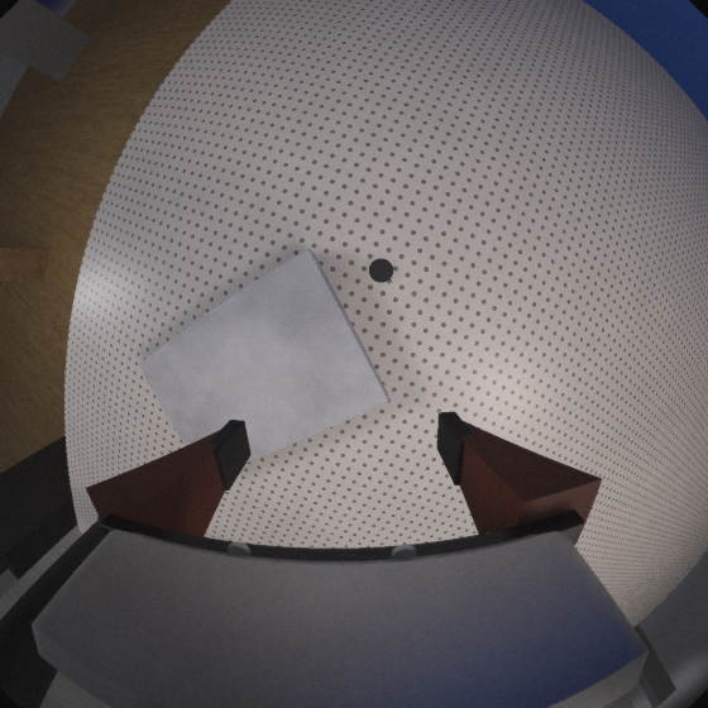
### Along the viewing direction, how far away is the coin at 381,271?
223 mm

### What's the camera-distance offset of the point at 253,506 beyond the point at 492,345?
47 mm

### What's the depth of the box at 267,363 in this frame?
224 mm

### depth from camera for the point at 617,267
207 mm

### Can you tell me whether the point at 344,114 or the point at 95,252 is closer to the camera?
the point at 344,114

